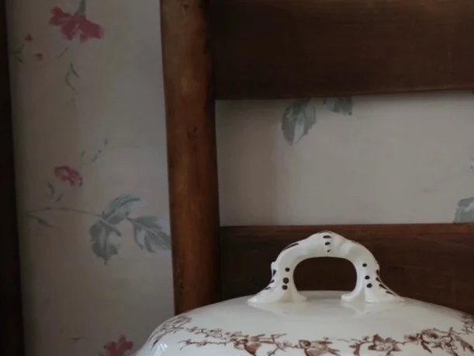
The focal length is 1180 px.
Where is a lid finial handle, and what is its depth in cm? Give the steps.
Position in the image: (323, 249)
Opposite edges: (272, 270), (379, 271)
Span in the image = √((379 - 272)² + (271 - 270)²) = 107 px
Real span ≈ 7.1 cm
Distance from the camera = focal length · real span / span in the image = 1180 · 7.1 / 107 = 78.3 cm
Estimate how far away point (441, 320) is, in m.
0.76
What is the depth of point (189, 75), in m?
0.96
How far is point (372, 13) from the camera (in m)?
0.94
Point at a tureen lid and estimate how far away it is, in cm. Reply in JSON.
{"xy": [323, 347], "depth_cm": 71.3}
